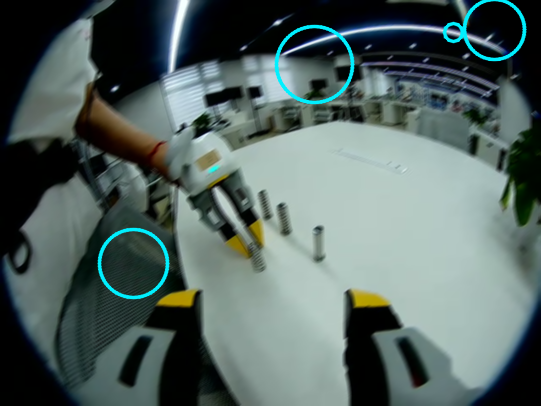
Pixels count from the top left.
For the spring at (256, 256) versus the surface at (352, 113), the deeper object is the surface at (352, 113).
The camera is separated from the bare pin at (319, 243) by 0.23 metres.
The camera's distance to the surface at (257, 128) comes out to 4.74 metres.
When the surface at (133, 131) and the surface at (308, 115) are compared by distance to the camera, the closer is the surface at (133, 131).
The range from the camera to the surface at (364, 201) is 0.34 metres.
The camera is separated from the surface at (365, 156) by 0.53 metres.
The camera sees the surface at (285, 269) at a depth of 0.25 metres.
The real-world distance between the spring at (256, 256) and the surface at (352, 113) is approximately 3.96 metres.
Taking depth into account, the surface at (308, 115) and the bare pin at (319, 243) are 4.02 metres apart.
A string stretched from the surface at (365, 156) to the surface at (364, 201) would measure 0.28 metres.
